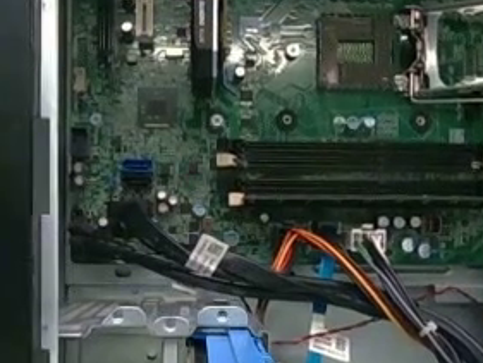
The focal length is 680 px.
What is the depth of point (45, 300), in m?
0.23
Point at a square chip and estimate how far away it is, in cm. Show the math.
Position in the image: (353, 43)
Edge pixels: (318, 53), (391, 53)
Size in the image = 391 - 318 = 73 px
Physical size ≈ 4.0 cm
Distance = focal length · physical size / size in the image = 680 · 4.0 / 73 = 37.3 cm
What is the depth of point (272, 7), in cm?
37.7
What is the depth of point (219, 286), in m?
0.32
